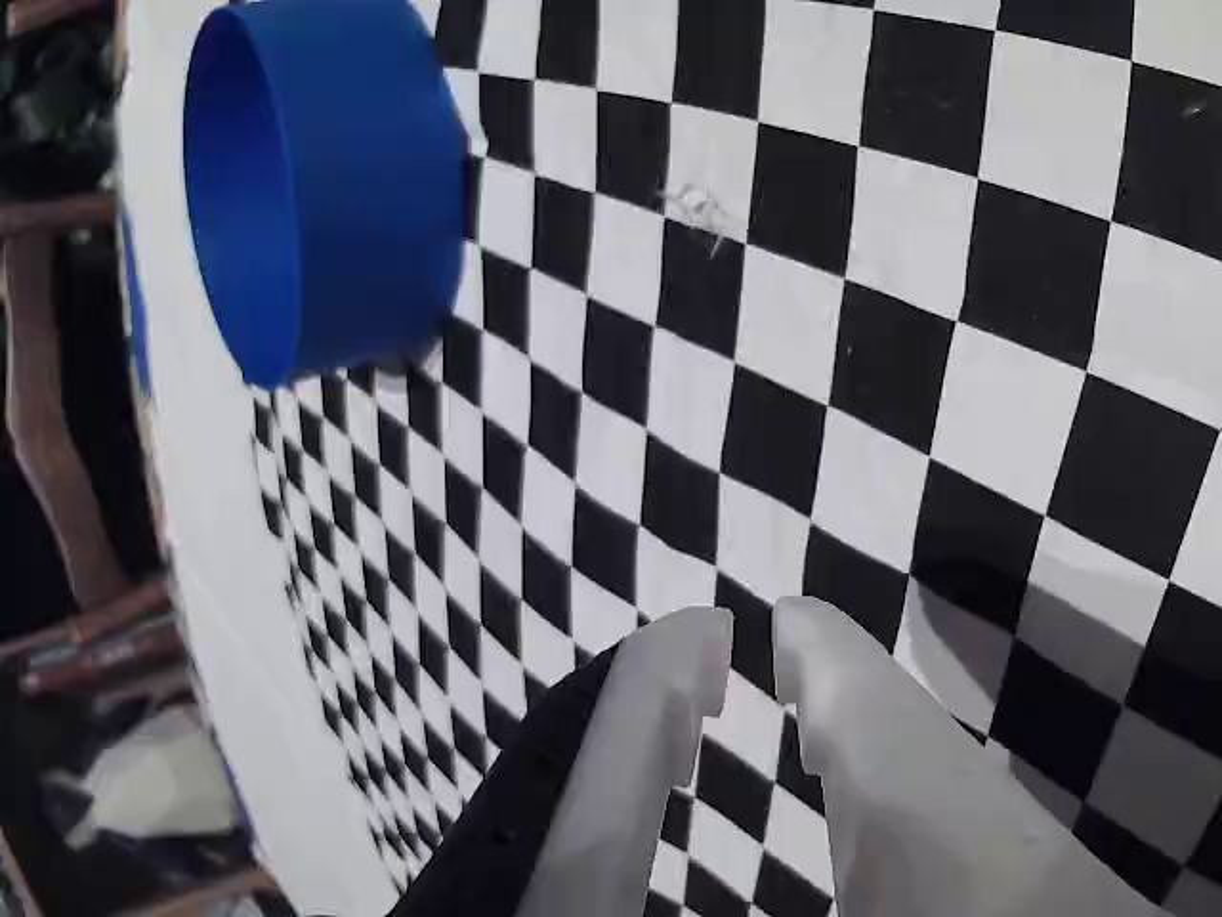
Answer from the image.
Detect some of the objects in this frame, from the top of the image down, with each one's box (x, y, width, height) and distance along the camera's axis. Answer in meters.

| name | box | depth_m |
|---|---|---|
| blue plastic cylinder | [183, 0, 283, 388] | 0.195 |
| wooden chair | [0, 195, 128, 413] | 0.718 |
| white plastic bag | [69, 705, 170, 141] | 1.226 |

